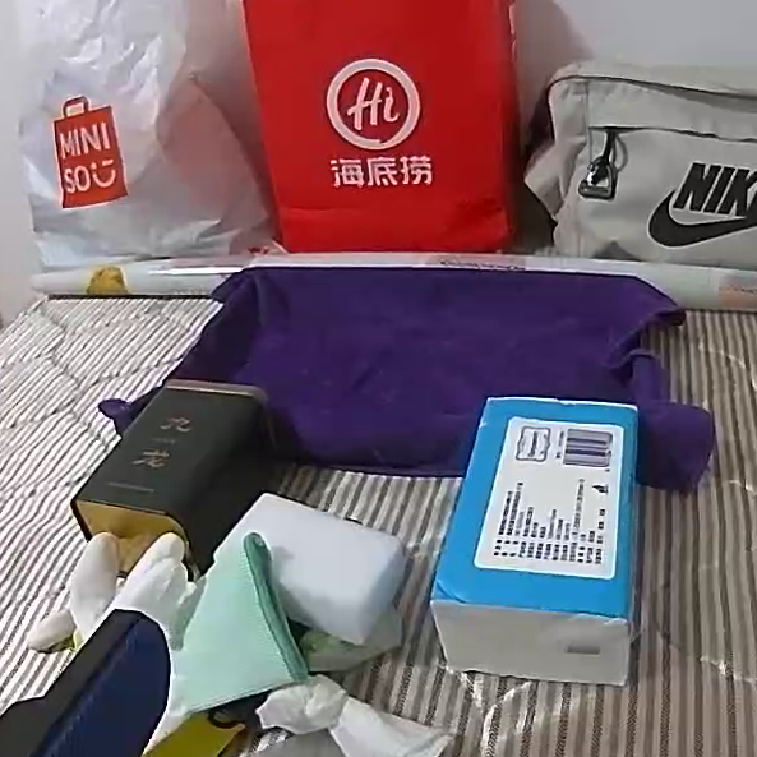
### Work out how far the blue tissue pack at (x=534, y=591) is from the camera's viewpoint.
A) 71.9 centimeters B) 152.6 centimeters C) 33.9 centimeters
C

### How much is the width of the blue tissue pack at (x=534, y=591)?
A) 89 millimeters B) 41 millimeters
A

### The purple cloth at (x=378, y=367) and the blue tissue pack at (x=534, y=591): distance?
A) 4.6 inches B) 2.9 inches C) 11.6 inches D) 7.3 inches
C

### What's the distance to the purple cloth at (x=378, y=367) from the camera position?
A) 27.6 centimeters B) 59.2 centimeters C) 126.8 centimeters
B

